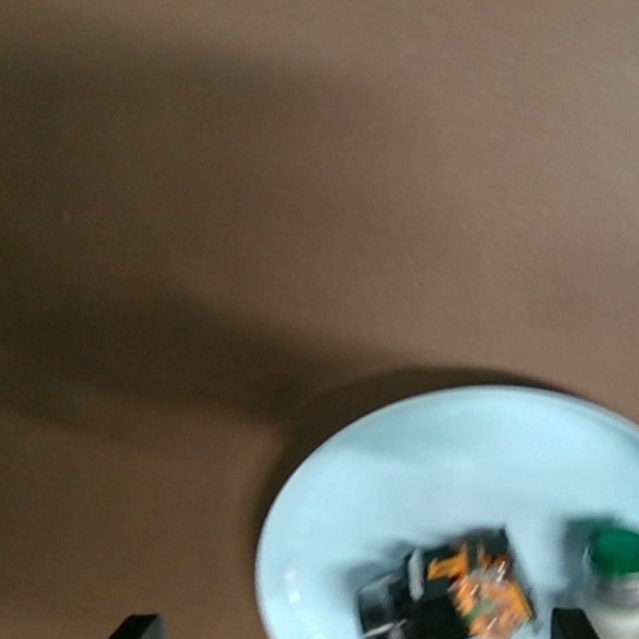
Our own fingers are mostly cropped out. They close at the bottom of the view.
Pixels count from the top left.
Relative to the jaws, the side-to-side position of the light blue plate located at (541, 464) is 6.3 cm right.
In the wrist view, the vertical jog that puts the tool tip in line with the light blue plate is 2.2 cm up.
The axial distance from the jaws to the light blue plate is 8.9 cm.
